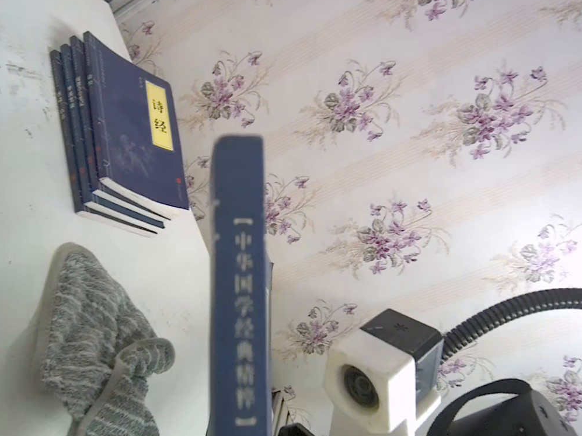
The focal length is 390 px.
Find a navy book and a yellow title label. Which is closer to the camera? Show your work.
Navy book: at (240, 431), depth ≈ 6.5 cm
Yellow title label: at (159, 103), depth ≈ 51.4 cm
Comparison: 6.5 < 51.4
Closer: navy book
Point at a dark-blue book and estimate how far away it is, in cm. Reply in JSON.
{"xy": [100, 207], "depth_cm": 41.3}
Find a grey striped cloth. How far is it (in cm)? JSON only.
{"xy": [100, 351], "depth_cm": 34.7}
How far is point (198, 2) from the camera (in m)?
0.675
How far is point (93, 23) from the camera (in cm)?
55.9
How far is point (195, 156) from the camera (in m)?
0.734
